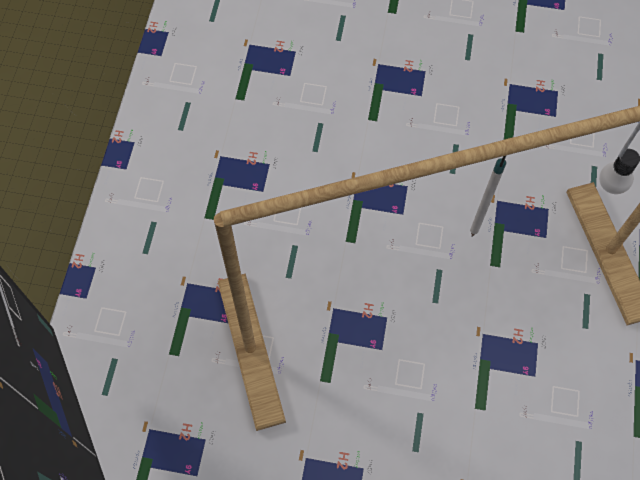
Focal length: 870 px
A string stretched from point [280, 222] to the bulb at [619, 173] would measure 37.0 cm.
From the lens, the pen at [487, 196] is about 69.7 cm away.
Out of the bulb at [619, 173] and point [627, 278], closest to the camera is the bulb at [619, 173].
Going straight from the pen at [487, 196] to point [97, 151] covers 115.5 cm.
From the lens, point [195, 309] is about 90.0 cm away.
